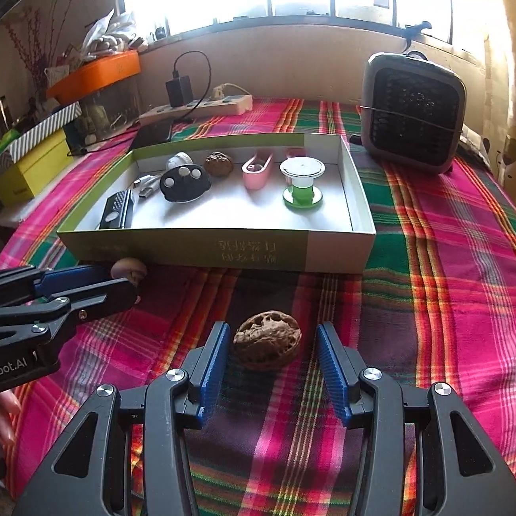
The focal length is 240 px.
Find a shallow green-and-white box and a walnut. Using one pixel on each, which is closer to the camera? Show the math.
Shallow green-and-white box: pixel (295, 244), depth: about 13.3 cm
Walnut: pixel (267, 341), depth: about 10.1 cm
Depths: 10.1 < 13.3
Closer to the camera: walnut
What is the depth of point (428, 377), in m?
0.103
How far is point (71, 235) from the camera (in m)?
0.148
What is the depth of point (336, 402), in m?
0.077
